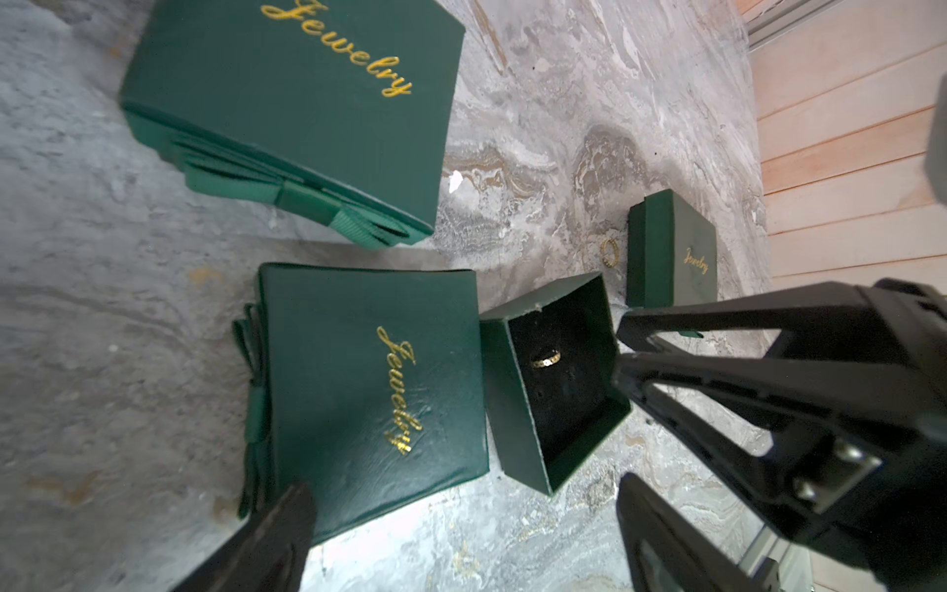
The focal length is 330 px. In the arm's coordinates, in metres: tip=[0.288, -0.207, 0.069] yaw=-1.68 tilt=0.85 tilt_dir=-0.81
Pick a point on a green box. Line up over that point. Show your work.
Green box: at (360, 344)
Going straight down, the gripper lands at: (411, 460)
Offset right in the picture ≈ -0.021 m
Offset up in the picture ≈ 0.040 m
Picture right, in the arm's axes = (cos(yaw), sin(yaw)) = (cos(-1.68), sin(-1.68)) = (-0.109, -0.994)
Picture up, in the arm's axes = (-sin(yaw), cos(yaw)) = (0.994, -0.109)
Move = offset right × picture right + offset up × picture up = -0.021 × (-0.109, -0.994) + 0.040 × (0.994, -0.109) = (0.042, 0.017) m
Goal = tip + move = (0.288, -0.207) + (0.042, 0.017) = (0.330, -0.190) m
Length of the move = √(0.042² + 0.017²) = 0.045 m
Already lined up (within 0.02 m)? 0.045 ≥ 0.02, so no
